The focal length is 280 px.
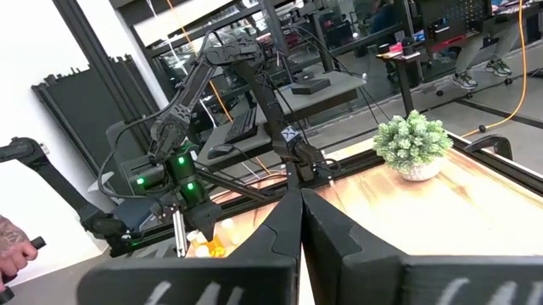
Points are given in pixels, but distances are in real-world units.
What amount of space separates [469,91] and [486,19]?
4.061ft

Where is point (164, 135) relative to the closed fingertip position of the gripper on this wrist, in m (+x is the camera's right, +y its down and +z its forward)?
(-0.224, -0.050, 0.409)

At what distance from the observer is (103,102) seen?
9.501ft

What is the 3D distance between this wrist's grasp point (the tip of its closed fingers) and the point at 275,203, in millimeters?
661

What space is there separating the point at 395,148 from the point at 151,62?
12.079 ft

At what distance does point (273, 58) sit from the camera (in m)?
0.68

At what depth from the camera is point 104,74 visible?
636 millimetres

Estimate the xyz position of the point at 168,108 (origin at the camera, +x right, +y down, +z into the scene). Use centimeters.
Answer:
(-21.3, -8.6, 53.6)

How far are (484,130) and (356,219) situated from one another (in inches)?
86.89

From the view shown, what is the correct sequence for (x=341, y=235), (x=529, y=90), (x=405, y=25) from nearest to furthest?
(x=341, y=235), (x=529, y=90), (x=405, y=25)

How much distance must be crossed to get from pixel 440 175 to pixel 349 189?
202 millimetres

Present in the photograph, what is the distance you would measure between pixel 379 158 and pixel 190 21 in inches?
132.00

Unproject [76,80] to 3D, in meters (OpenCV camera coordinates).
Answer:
(-2.067, -0.733, 2.802)

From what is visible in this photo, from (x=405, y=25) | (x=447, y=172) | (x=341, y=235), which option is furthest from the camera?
(x=405, y=25)

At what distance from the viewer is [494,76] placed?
2998 mm

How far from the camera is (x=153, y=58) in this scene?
3.53 metres

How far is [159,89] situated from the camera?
11.571 ft

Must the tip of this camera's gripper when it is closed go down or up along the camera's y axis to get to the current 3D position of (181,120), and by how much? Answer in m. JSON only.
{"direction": "up", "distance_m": 0.078}

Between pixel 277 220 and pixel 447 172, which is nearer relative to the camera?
pixel 277 220

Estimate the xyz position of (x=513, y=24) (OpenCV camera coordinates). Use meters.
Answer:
(1.707, -0.919, 1.970)

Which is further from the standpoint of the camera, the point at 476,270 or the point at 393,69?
the point at 393,69

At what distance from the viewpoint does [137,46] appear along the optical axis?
3407 millimetres

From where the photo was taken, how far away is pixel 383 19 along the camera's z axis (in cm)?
335.9

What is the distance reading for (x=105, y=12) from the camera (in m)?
3.11

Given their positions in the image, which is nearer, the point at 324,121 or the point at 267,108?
the point at 267,108

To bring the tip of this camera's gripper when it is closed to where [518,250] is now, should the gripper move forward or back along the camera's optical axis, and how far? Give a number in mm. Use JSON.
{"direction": "forward", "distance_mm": 279}

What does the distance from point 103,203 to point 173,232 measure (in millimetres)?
1849
